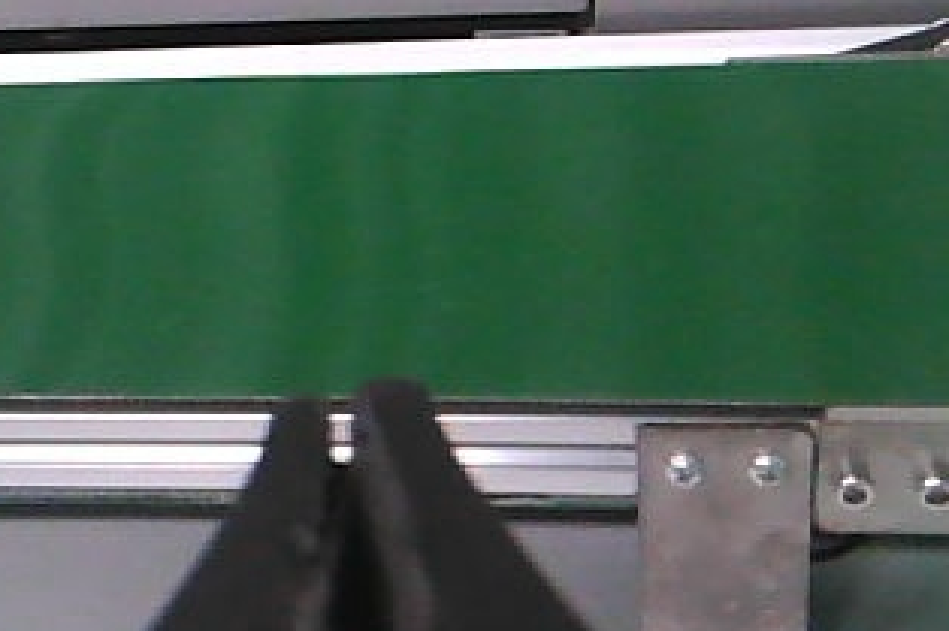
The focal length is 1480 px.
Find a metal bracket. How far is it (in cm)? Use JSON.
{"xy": [723, 487], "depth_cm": 29.3}
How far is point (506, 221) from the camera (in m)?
0.357
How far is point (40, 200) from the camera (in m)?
0.384
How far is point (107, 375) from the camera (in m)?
0.315
